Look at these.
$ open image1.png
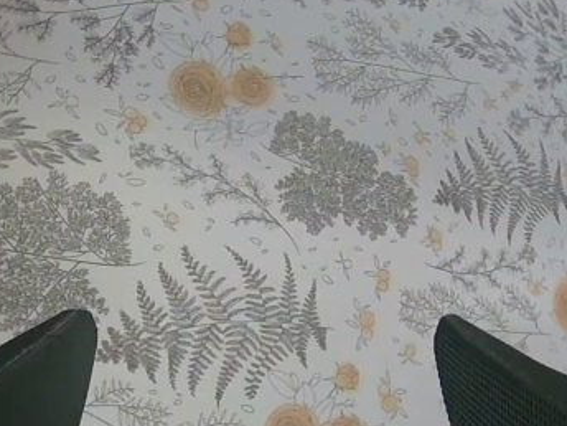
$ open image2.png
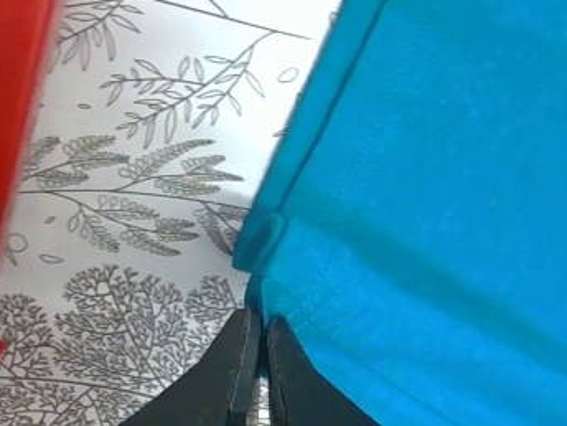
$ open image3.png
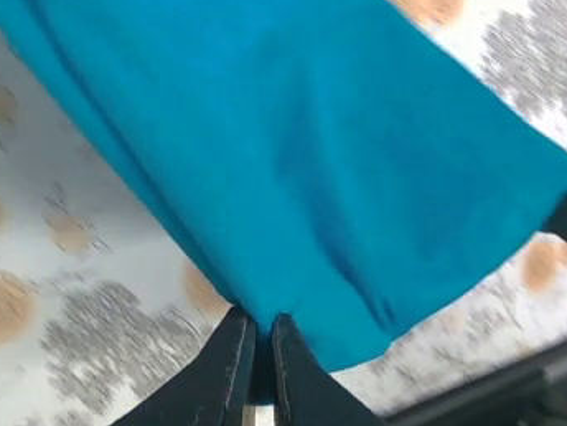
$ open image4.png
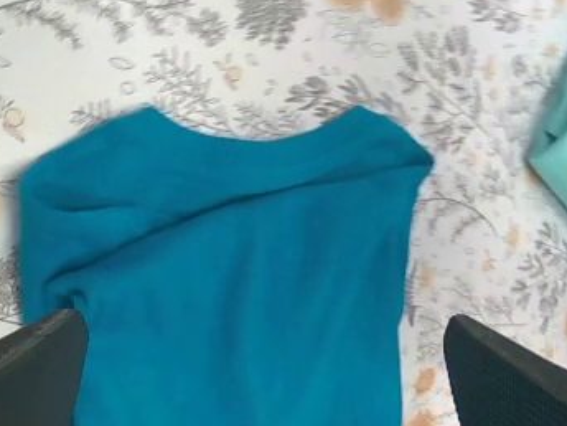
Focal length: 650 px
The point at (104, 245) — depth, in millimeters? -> 284 millimeters.
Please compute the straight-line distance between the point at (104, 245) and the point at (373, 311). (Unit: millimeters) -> 183 millimeters.
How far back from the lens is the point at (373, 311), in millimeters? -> 399 millimeters.
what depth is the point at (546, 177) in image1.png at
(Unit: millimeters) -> 580 millimeters.
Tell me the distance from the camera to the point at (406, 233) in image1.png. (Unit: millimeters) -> 494 millimeters.
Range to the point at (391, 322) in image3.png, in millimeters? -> 211 millimeters.
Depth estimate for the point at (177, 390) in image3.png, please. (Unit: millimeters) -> 93 millimeters.
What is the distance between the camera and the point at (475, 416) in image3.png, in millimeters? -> 432 millimeters.
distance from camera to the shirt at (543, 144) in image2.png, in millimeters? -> 203 millimeters.
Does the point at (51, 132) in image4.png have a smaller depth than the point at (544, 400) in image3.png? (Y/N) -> Y.
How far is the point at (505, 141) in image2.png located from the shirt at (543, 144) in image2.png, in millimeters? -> 12 millimeters.
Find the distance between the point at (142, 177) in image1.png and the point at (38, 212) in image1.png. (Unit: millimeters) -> 68 millimeters.
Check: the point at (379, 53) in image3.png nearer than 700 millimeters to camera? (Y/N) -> Y.
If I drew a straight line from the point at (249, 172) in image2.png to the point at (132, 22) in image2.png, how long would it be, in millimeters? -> 53 millimeters.
